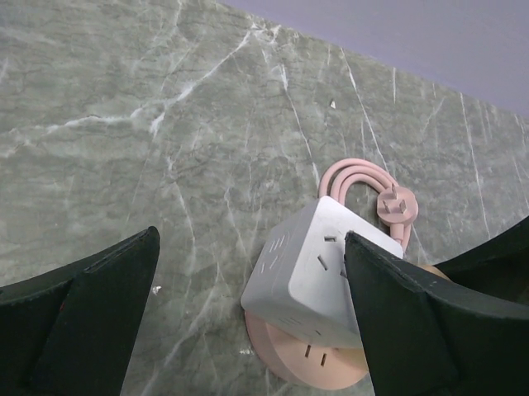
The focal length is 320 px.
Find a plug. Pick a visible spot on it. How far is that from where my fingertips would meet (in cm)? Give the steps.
Where the fingertips would meet: pixel (250, 238), depth ≈ 14.9 cm
Plug: pixel (397, 206), depth ≈ 29.3 cm
Ahead = object depth - fingertip depth = 29.3 - 14.9 = 14.4 cm
Right of the fingertips ≈ 12.8 cm
Down from the fingertips ≈ -1.2 cm
Distance = sqrt(ahead^2 + right^2 + down^2) = sqrt(14.4^2 + 12.8^2 + (-1.2)^2) = 19.3 cm
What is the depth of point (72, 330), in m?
0.083
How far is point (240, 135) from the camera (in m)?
0.270
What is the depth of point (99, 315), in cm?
9.7
